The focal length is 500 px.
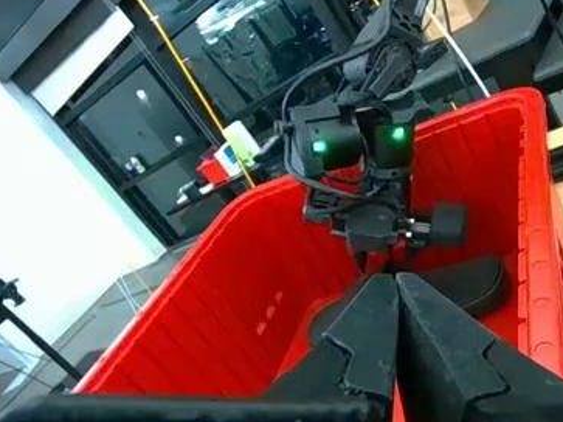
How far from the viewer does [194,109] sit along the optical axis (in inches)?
184.09

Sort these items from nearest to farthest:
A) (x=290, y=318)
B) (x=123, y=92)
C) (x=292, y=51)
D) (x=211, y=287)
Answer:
(x=211, y=287) < (x=290, y=318) < (x=292, y=51) < (x=123, y=92)

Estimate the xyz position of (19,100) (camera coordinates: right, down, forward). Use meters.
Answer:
(-2.365, -1.013, 4.907)

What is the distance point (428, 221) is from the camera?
0.544m

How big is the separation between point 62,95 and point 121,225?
4.473 ft

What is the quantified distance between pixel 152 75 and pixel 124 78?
30.1 cm

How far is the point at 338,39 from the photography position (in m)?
1.197

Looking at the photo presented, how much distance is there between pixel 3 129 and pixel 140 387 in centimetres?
484.3

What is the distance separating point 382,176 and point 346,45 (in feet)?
2.525

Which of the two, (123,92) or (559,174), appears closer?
(559,174)

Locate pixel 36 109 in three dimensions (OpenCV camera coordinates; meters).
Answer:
(-2.257, -0.948, 4.993)

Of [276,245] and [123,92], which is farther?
[123,92]

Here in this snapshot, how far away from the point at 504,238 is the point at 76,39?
4821 millimetres

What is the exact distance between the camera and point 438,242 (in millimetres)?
530

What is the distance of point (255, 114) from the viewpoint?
4.561 metres

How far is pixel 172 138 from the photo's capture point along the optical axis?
16.418ft

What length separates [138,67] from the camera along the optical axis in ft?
15.449

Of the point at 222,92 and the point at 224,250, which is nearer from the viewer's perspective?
the point at 224,250

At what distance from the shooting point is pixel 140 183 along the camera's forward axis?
5424 millimetres

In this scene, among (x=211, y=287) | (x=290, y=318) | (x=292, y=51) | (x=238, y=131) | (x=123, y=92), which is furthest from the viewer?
(x=123, y=92)

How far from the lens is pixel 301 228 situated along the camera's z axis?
72.5 cm

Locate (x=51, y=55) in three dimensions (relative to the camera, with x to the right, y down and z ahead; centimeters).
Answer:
(-206.3, -142.0, 485.3)

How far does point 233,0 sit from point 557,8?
3.508 m
